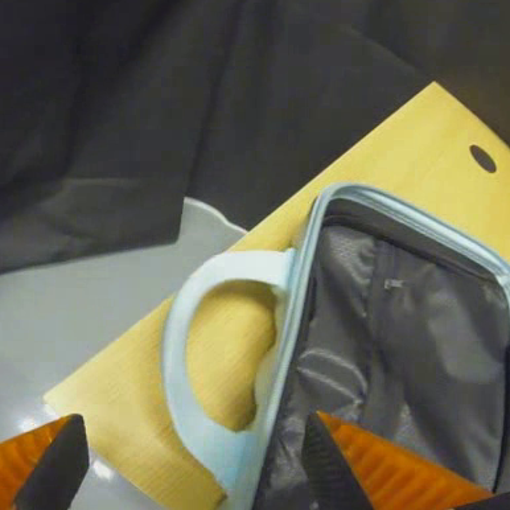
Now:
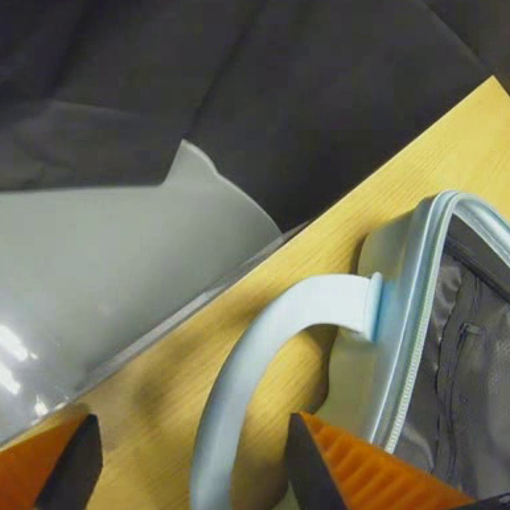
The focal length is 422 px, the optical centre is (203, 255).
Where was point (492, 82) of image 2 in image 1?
[432, 87]
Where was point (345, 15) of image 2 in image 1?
[294, 60]
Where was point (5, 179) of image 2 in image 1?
[38, 252]
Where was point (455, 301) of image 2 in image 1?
[373, 265]
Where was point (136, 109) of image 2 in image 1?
[139, 176]
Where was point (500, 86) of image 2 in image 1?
[441, 89]
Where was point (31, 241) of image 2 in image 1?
[69, 304]
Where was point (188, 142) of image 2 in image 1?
[191, 198]
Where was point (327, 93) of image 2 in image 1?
[299, 132]
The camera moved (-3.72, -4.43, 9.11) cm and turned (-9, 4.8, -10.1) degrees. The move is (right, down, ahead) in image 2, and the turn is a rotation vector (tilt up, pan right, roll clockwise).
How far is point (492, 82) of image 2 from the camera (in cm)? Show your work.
Match in image 1: (432, 87)
Lens distortion: too large to triangulate
Estimated depth ~ 45.6 cm
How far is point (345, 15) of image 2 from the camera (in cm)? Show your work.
Match in image 1: (294, 60)
Lens distortion: too large to triangulate
Estimated depth ~ 55.4 cm
